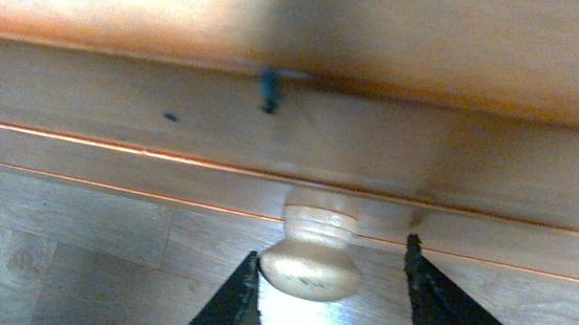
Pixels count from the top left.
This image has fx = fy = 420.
Give the straight-line distance between the knob @ (311, 265) and the tool tip. Use centimeters. Reply in plain English.
=> The distance separating the knob @ (311, 265) from the fingertips is 1.1cm.
